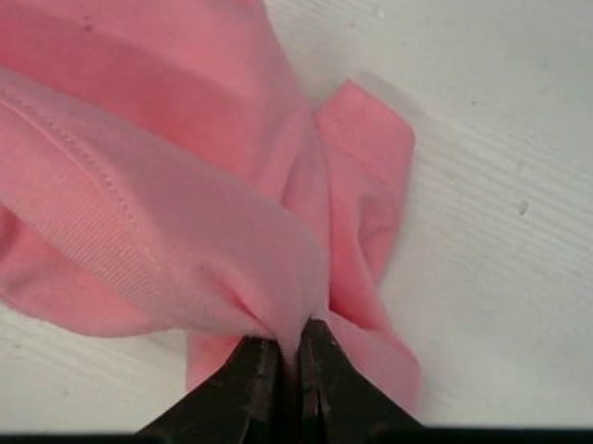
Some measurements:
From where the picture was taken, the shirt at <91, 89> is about 173 millimetres away.
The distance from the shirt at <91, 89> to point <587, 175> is 174 millimetres.
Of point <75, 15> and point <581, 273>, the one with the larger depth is point <581, 273>.
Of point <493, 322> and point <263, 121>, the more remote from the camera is point <493, 322>.
